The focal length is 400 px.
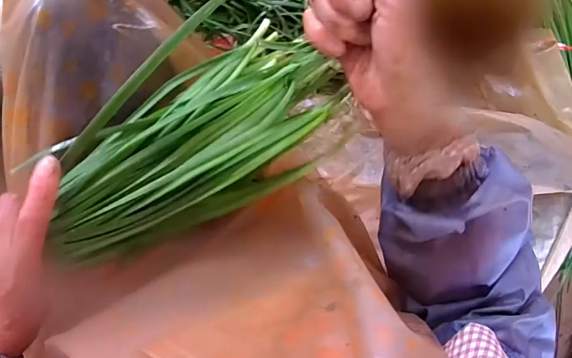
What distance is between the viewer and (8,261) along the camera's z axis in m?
0.201

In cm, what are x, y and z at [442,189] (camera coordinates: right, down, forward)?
(10.5, 0.7, 25.1)

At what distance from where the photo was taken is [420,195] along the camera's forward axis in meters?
0.259

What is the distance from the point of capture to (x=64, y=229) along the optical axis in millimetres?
219

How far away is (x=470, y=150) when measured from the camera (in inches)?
8.69

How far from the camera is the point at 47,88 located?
0.216 meters

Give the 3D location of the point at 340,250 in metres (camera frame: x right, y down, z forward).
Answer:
(0.031, 0.038, 0.218)

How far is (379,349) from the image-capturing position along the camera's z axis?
175mm

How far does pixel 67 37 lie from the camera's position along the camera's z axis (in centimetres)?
20.7

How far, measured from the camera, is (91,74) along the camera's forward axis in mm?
225

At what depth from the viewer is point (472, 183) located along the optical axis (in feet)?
0.809
